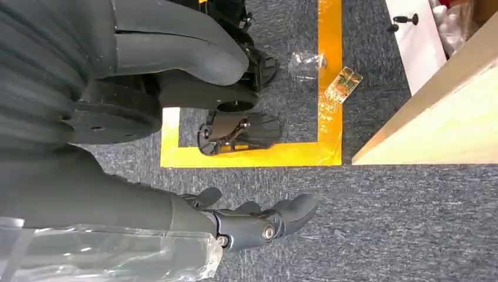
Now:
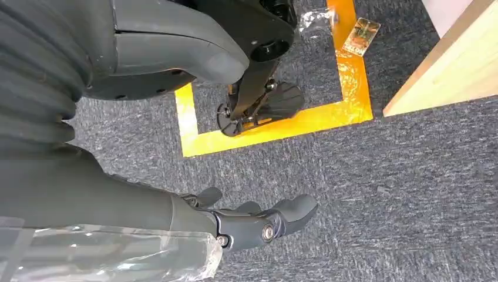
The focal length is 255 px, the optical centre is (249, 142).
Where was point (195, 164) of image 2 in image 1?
[170, 175]
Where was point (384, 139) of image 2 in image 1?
[349, 186]
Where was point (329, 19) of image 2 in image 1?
[317, 63]
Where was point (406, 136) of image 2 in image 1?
[368, 186]
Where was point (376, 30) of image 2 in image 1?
[357, 82]
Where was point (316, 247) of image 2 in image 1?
[269, 277]
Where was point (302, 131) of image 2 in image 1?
[274, 163]
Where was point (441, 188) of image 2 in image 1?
[391, 242]
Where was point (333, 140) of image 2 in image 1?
[302, 177]
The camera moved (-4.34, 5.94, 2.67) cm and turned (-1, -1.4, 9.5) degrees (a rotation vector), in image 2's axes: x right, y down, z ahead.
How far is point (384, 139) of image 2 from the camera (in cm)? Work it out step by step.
Same point in image 1: (349, 186)
Lens distortion: small
Without the rotation = (349, 186) rotated by (1, 1.4, -9.5) degrees = (362, 164)
Parallax in y = 164 − 139 = 25 px
Pixels from centre = 164 − 142 = 22 px
Depth = (focal length × move down − pixels from centre × move ahead) ÷ parallax = (255 × 5.94 − 22 × 2.67) ÷ 25 = (1514.7 − 58.74) ÷ 25 = 1455.96 ÷ 25 = 58.2 cm
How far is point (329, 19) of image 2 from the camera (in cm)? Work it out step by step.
Same point in image 1: (317, 63)
Lens distortion: small
Without the rotation = (317, 63) rotated by (1, 1.4, -9.5) degrees = (310, 47)
Parallax in y = 47 − 19 = 28 px
Pixels from centre = 47 − 142 = -95 px
Depth = (focal length × move down − pixels from centre × move ahead) ÷ parallax = (255 × 5.94 − (-95) × 2.67) ÷ 28 = (1514.7 − (-253.65)) ÷ 28 = 1768.35 ÷ 28 = 63.2 cm
